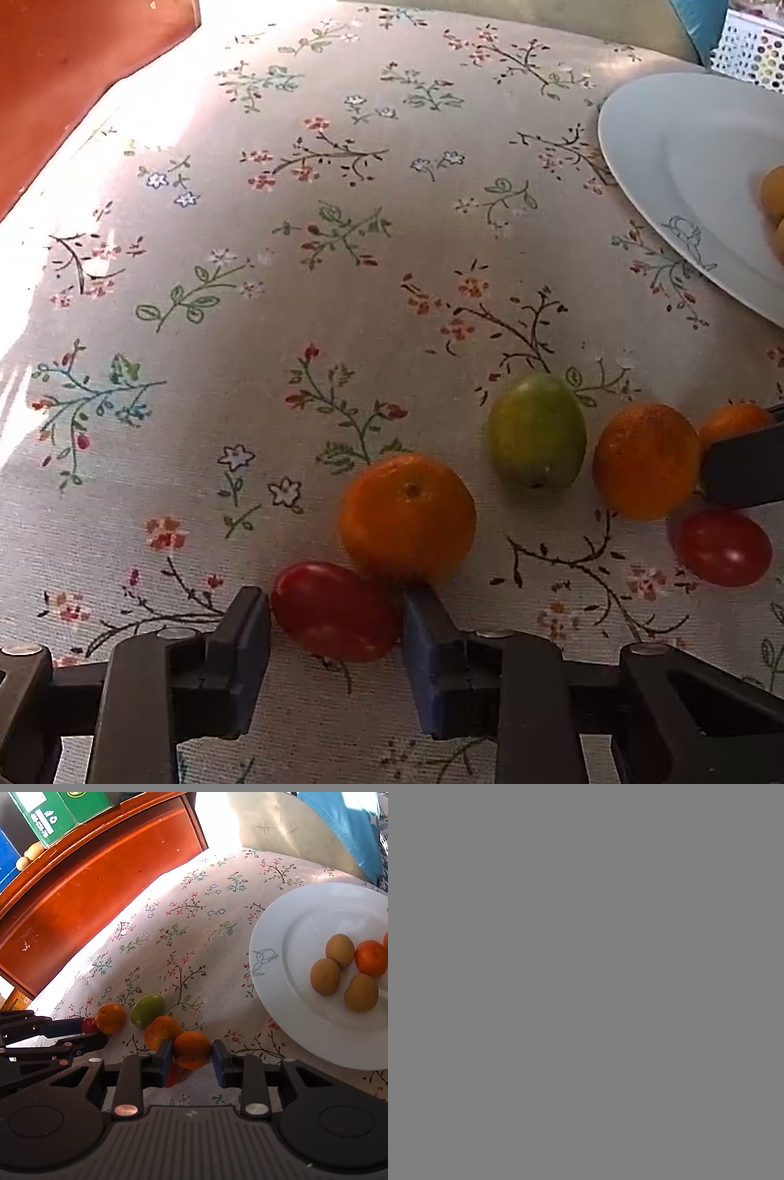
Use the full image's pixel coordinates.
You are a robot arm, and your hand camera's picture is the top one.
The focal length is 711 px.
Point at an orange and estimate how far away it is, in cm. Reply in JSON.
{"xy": [407, 520], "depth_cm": 16.1}
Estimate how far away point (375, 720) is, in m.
0.154
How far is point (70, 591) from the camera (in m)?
0.173
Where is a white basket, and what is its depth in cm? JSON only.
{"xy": [776, 49], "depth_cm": 94.2}
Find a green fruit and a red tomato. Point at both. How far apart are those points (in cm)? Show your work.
Green fruit: pixel (535, 432), depth ≈ 17.7 cm
Red tomato: pixel (336, 610), depth ≈ 15.4 cm
Gap across the image ≈ 6.4 cm
Depth gap = 17.7 − 15.4 = 2.3 cm
Total distance = √(gap across the image² + depth gap²) = √(6.4² + 2.3²) = 6.8 cm
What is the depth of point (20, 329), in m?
0.230
